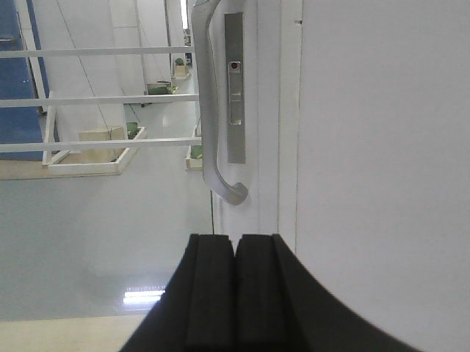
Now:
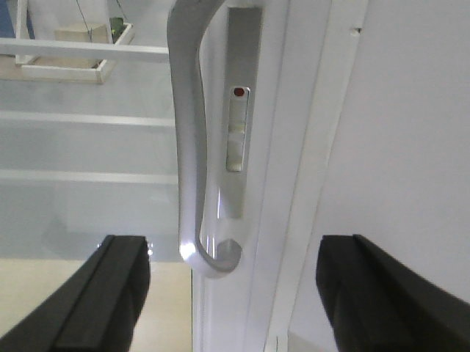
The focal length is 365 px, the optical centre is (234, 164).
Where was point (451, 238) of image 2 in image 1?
[403, 175]
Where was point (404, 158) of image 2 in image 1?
[350, 108]
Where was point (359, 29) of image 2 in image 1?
[300, 21]
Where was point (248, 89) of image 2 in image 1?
[239, 62]
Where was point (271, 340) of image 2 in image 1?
hidden
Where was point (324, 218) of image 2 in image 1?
[305, 163]
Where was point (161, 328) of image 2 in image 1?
out of view
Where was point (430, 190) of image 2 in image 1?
[375, 133]
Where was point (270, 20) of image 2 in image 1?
[247, 19]
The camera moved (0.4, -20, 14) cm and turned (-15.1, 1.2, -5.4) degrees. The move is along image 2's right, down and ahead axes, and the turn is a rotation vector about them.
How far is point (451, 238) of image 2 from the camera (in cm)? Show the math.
In image 1: (403, 175)
Lens distortion: small
Without the rotation = (403, 175) rotated by (15.1, -1.2, 5.4) degrees = (400, 94)
Shift in y = 94 − 238 = -144 px
Pixels from centre = 94 − 164 = -70 px
Depth = (focal length × move down − pixels from centre × move ahead) / shift = (365 × (-20) − (-70) × 14) / (-144) = (-7300 − (-980)) / (-144) = -6320 / (-144) = 43.9 cm
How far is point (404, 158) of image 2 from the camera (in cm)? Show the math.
In image 1: (350, 108)
Lens distortion: small
Without the rotation = (350, 108) rotated by (15.1, -1.2, 5.4) degrees = (360, 16)
Shift in y = 16 − 158 = -142 px
Pixels from centre = 16 − 164 = -148 px
Depth = (focal length × move down − pixels from centre × move ahead) / shift = (365 × (-20) − (-148) × 14) / (-142) = (-7300 − (-2072)) / (-142) = -5228 / (-142) = 36.8 cm
